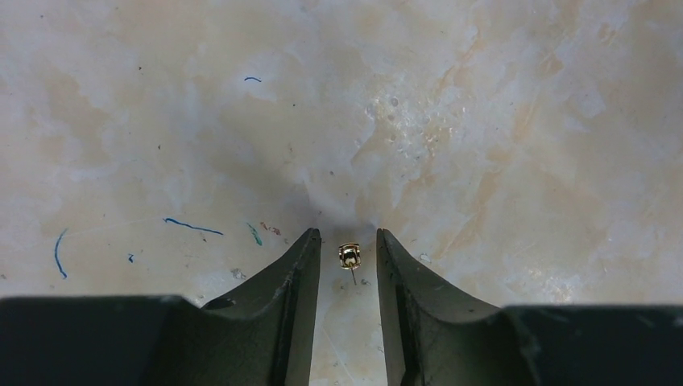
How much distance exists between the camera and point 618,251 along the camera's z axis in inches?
6.85

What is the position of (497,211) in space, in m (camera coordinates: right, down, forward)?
(0.070, 0.009, 0.163)

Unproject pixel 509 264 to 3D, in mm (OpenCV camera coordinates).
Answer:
(79, 35, 168)

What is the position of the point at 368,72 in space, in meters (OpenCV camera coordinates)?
(0.009, -0.050, 0.145)

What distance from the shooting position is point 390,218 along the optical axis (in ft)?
0.52

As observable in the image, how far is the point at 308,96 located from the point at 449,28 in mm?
67

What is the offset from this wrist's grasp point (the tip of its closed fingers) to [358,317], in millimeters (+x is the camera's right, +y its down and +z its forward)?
(5, 39, 14)

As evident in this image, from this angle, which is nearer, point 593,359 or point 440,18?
point 593,359

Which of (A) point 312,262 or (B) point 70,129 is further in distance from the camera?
(B) point 70,129

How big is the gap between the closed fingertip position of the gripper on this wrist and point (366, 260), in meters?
0.02

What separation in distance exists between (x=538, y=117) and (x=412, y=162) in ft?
0.20

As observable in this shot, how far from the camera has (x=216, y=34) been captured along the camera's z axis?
13.6 cm

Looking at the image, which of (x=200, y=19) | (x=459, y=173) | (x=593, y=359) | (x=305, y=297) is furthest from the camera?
(x=459, y=173)

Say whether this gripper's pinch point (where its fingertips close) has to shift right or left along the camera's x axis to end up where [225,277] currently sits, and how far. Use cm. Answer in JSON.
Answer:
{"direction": "left", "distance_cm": 5.4}

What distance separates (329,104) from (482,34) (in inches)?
2.86

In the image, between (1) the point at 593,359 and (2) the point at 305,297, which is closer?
(1) the point at 593,359

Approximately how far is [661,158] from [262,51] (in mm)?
195

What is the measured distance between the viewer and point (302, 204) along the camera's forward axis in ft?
0.50

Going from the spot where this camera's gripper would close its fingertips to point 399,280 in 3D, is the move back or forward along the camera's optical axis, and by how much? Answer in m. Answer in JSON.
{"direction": "back", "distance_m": 0.059}

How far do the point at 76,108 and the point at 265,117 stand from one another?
7.2 centimetres

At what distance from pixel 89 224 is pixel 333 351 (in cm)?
11.9

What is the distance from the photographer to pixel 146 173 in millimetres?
141

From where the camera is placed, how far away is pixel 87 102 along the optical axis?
134mm

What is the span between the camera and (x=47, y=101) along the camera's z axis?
0.13m

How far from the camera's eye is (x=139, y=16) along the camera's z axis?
13.2 centimetres

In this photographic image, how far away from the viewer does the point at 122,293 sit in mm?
148

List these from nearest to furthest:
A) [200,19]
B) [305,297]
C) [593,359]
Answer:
[593,359] → [305,297] → [200,19]
